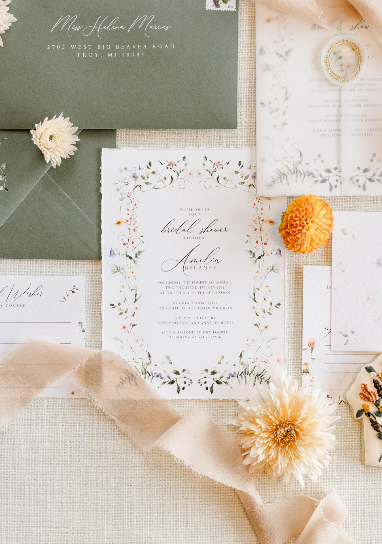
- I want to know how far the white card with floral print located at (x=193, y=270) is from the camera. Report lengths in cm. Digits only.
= 31.8
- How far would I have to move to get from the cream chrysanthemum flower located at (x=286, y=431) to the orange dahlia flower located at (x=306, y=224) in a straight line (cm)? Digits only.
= 14.0
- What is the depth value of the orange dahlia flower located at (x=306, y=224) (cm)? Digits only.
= 29.0
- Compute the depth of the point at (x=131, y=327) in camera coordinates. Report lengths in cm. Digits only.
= 31.9
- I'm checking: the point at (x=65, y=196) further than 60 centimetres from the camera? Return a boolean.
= false
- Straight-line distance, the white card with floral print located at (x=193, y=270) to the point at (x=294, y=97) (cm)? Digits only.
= 14.2
